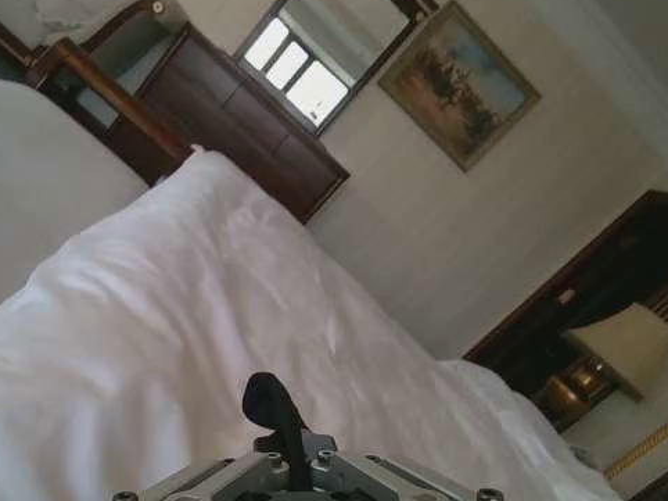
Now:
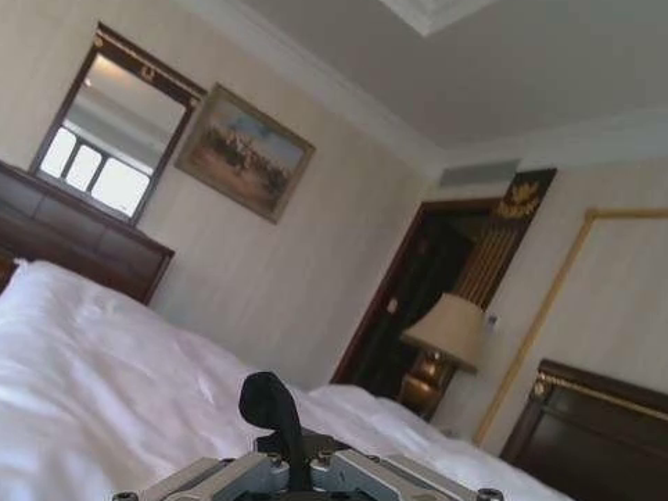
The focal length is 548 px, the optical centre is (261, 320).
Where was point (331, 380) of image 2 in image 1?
[465, 356]
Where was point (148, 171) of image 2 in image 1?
[349, 82]
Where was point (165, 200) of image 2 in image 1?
[357, 118]
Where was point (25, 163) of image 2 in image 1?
[232, 48]
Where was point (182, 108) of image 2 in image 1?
[405, 21]
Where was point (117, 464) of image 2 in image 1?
[205, 401]
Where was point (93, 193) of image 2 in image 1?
[288, 94]
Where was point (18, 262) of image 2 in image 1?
[195, 148]
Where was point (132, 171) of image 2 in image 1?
[333, 79]
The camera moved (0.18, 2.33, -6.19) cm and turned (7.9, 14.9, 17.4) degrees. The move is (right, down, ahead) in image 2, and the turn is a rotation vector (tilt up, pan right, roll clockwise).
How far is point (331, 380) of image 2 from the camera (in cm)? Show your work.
In image 1: (465, 356)
Lens distortion: small
Without the rotation = (465, 356) rotated by (-7.9, -14.9, -17.4) degrees = (330, 389)
Disparity in y = 389 - 380 = 9 px, too small to triangulate
Depth by eye ≈ 416.7 cm
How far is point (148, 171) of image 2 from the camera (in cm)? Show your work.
In image 1: (349, 82)
Lens distortion: small
Without the rotation = (349, 82) rotated by (-7.9, -14.9, -17.4) degrees = (146, 172)
Disparity in x = 146 - 148 = -2 px, too small to triangulate
Depth by eye ≈ 348.2 cm
